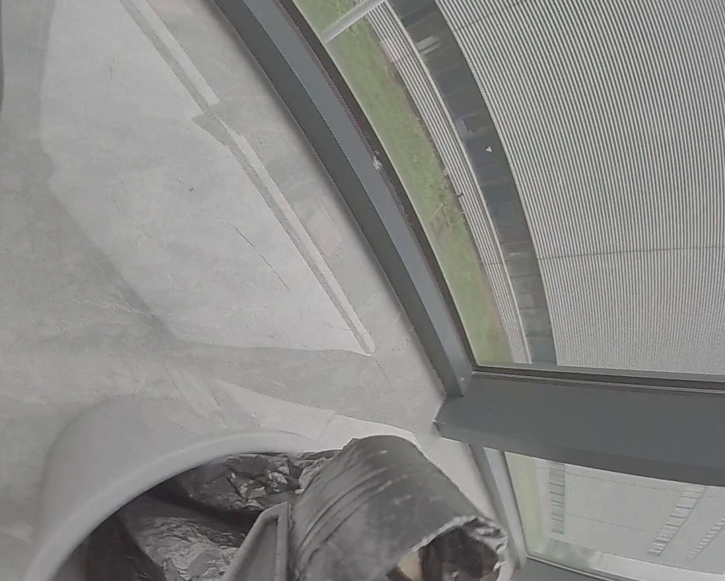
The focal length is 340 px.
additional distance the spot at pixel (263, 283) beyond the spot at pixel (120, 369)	5.3in
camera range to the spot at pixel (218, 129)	14.6in
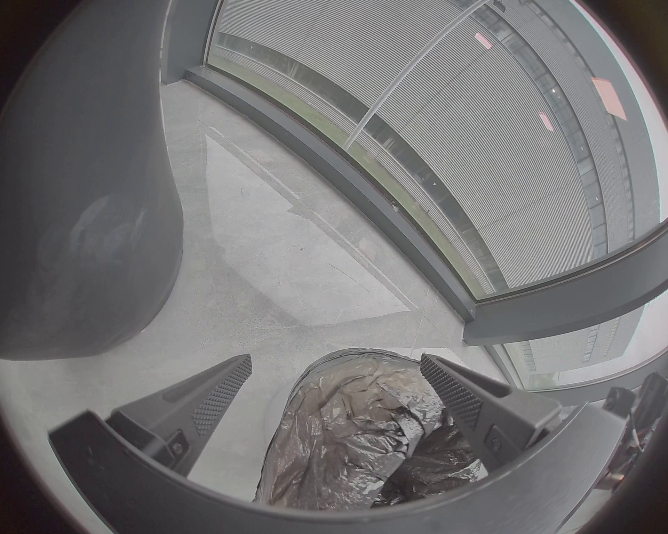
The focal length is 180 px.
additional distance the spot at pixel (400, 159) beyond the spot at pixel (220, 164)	3.3in
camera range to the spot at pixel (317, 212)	15.1in
